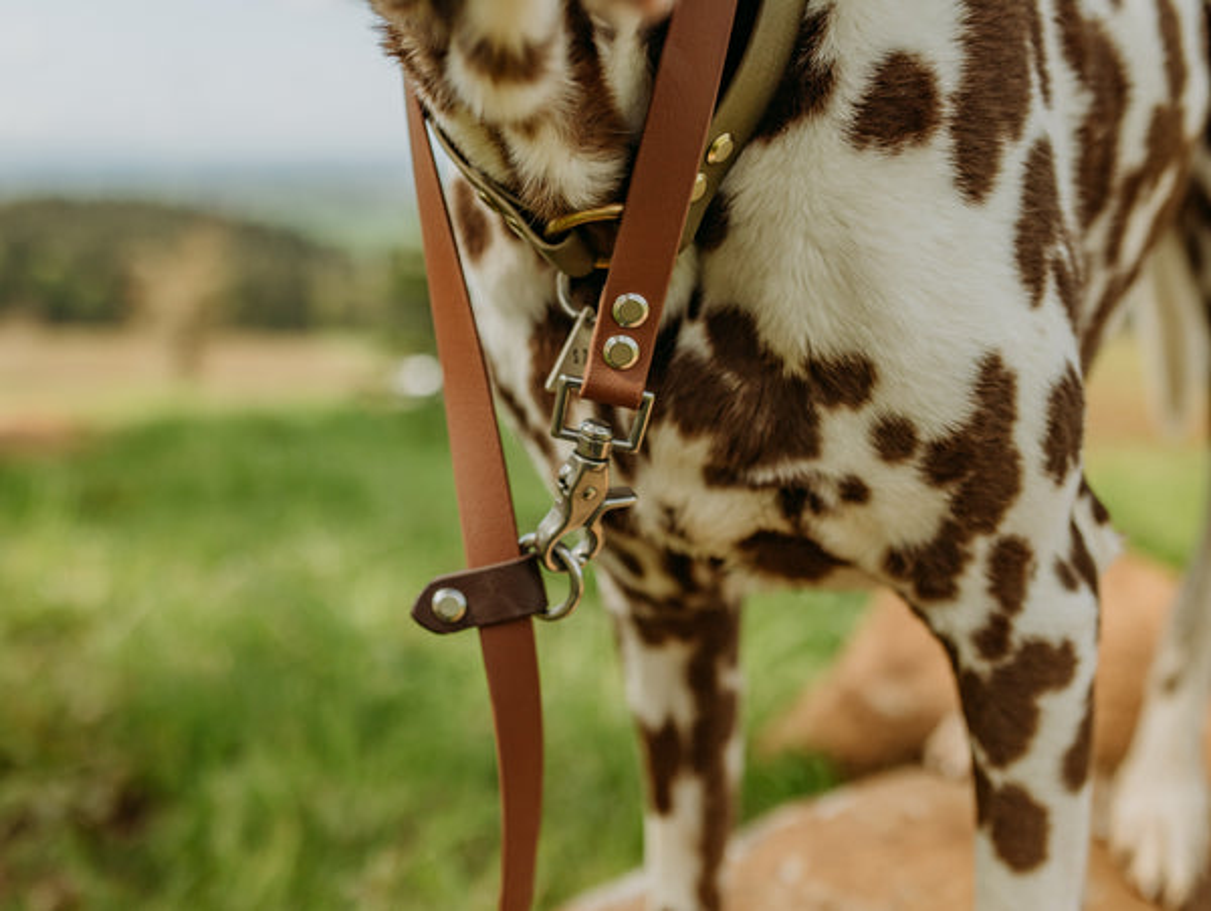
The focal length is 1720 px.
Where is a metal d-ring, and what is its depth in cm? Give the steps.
Pixel: (572, 578)
Opposite edges: (531, 532), (570, 613)
Size in pixels = √((570 - 531)² + (613 - 532)²) = 90 px
Physical size ≈ 2.7 cm
Distance from the camera = focal length · physical size / size in pixels = 1720 · 2.7 / 90 = 51.6 cm
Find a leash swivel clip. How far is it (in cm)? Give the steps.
Pixel: (578, 512)
Opposite edges: (549, 619), (600, 423)
Size in pixels = √((600 - 549)² + (619 - 423)²) = 203 px
Physical size ≈ 6.1 cm
Distance from the camera = focal length · physical size / size in pixels = 1720 · 6.1 / 203 = 51.7 cm
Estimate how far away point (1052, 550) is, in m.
0.538
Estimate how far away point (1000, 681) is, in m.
0.547
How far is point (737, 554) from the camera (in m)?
0.549
